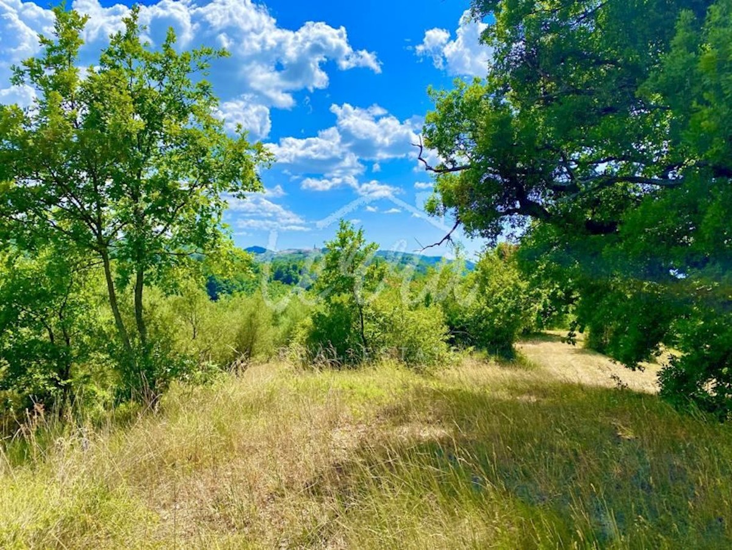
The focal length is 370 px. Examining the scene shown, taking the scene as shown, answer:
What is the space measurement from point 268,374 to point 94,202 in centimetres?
501

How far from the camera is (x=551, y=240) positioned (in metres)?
7.36

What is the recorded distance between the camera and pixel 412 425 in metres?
4.66

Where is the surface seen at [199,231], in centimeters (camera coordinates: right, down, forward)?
(-378, -100, 840)

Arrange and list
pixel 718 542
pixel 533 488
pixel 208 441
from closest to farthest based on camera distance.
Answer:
pixel 718 542 < pixel 533 488 < pixel 208 441

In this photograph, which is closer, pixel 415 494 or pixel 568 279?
pixel 415 494

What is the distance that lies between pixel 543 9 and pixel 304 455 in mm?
8706

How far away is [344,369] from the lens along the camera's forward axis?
28.6 ft

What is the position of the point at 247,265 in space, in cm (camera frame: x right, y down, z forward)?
(-313, -24, 983)

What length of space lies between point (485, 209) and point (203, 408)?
642 centimetres

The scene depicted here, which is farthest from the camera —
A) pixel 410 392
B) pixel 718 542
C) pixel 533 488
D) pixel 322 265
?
pixel 322 265

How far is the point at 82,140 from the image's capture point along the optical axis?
693 cm

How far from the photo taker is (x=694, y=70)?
15.5 feet

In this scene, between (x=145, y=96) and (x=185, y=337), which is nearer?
(x=145, y=96)

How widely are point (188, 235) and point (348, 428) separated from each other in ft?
19.7

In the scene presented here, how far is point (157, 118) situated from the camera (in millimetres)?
8523

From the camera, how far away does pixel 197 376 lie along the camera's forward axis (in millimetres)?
8141

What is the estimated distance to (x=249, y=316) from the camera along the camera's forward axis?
76.0 ft

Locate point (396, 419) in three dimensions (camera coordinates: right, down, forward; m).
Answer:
(0.41, 1.94, 4.98)

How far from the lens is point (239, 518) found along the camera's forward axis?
2.90 m

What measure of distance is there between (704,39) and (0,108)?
11.5 m

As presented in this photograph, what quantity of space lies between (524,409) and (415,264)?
1649cm

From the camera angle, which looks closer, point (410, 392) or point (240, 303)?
point (410, 392)
